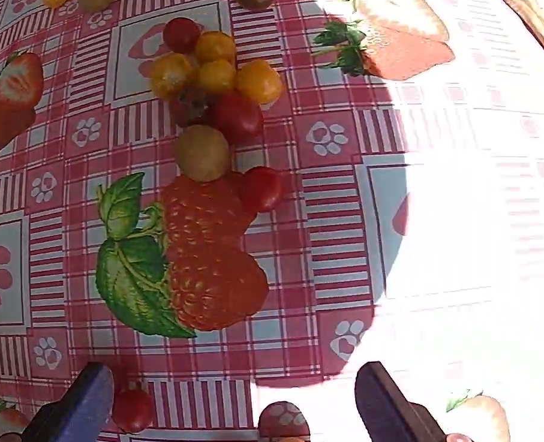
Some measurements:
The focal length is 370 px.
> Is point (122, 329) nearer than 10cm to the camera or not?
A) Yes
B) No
B
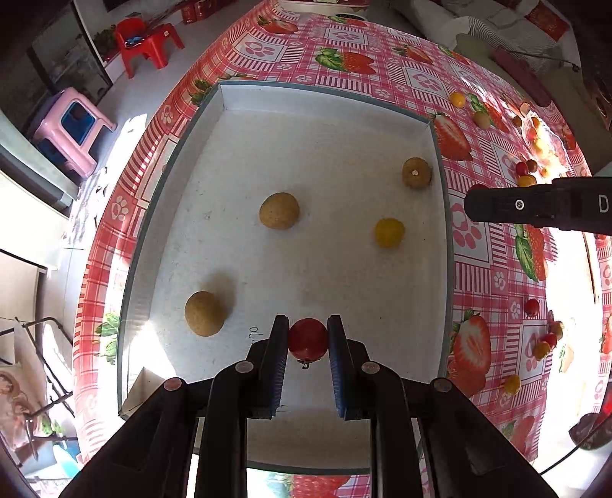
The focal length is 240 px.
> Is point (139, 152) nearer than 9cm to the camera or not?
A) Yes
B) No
B
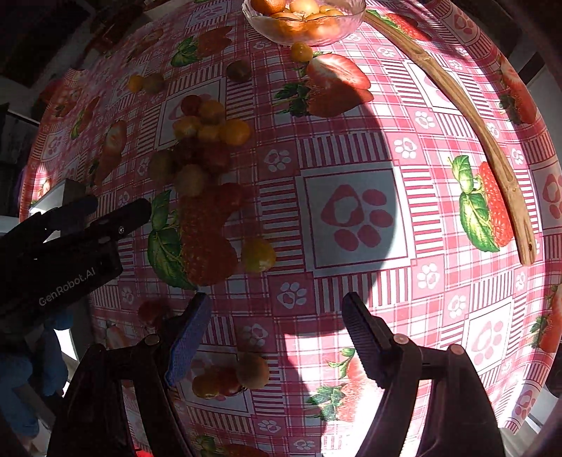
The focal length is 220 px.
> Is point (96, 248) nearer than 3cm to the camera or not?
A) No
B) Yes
A
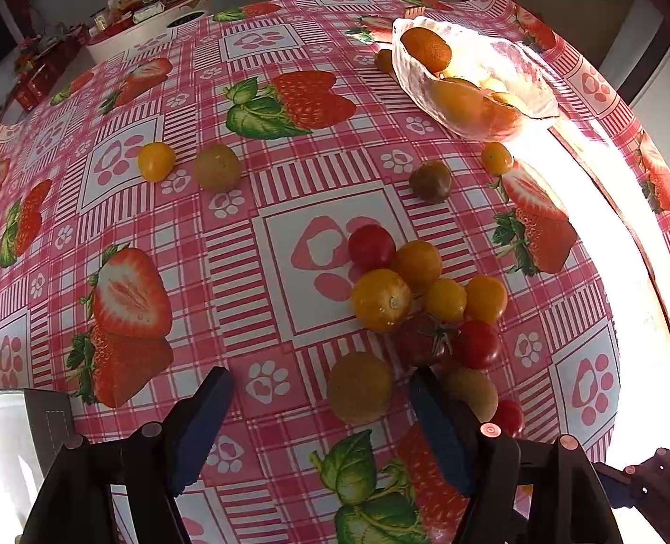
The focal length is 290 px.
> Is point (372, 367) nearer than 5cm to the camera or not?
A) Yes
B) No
B
